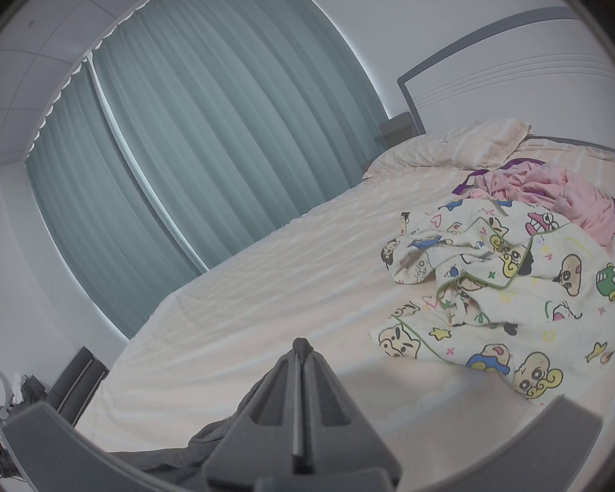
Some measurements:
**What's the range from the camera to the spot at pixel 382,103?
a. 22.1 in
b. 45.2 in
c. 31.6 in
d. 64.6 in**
b.

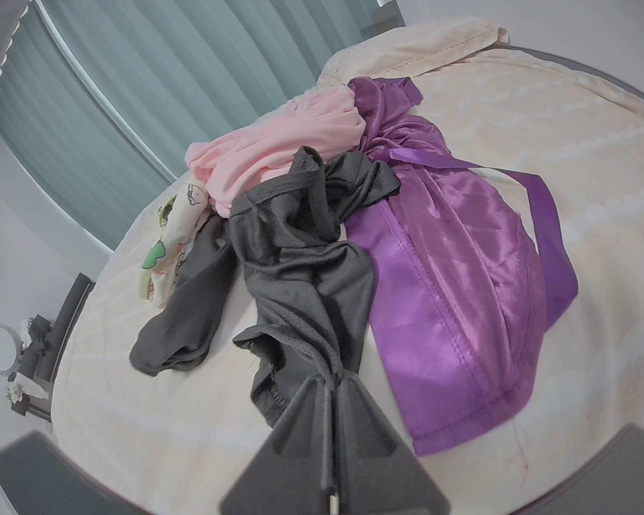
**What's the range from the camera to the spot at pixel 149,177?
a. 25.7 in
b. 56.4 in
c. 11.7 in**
b.

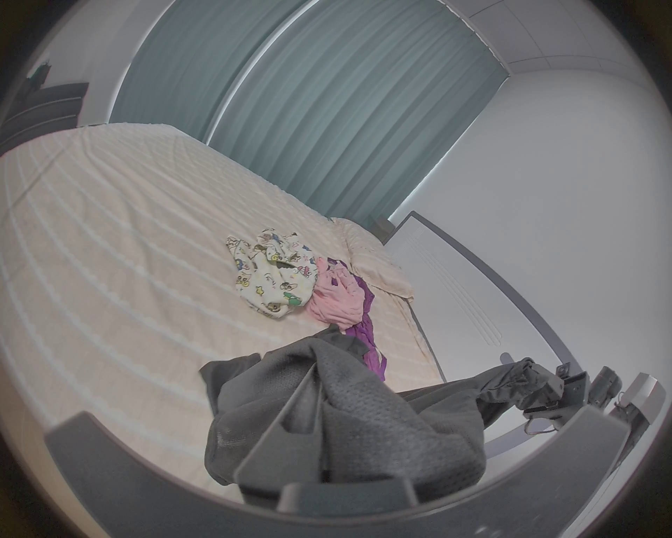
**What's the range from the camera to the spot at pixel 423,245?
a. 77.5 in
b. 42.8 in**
b.

